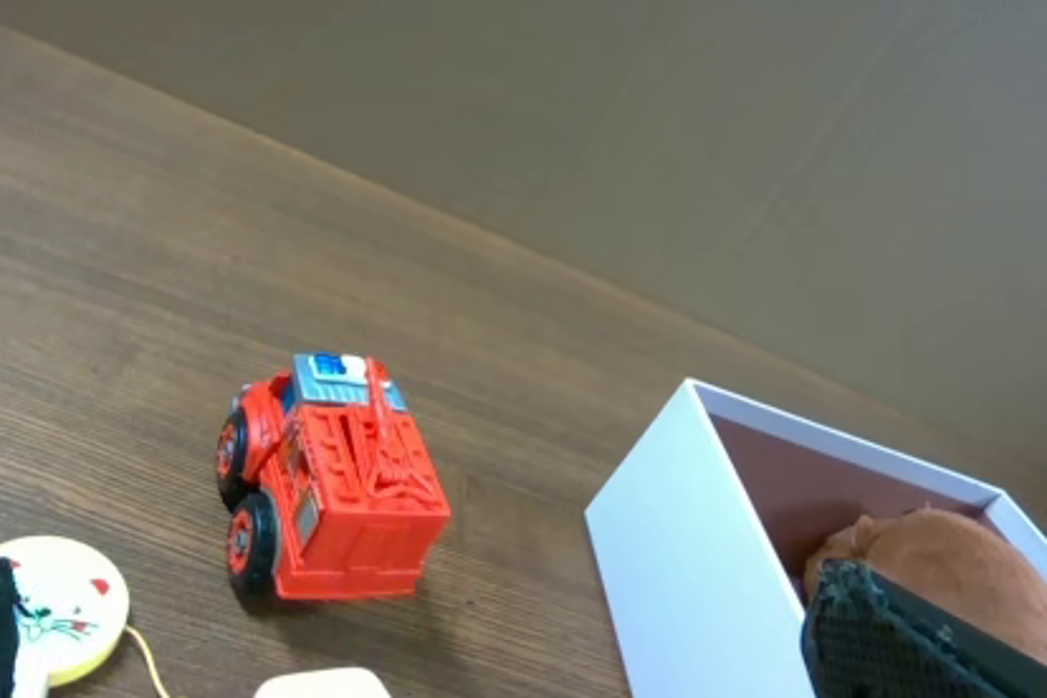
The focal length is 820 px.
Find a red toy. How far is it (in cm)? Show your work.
Pixel: (327, 474)
Endpoints: (333, 355), (333, 598)
Apparent size = 598 − 355 = 243 px
Physical size ≈ 8.4 cm
Depth = focal length × physical size ÷ apparent size = 820 × 8.4 ÷ 243 = 28.3 cm
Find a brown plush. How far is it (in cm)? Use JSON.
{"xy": [934, 550], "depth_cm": 35.6}
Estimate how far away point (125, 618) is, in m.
0.254
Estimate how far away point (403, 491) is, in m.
0.263
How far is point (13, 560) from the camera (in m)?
0.254
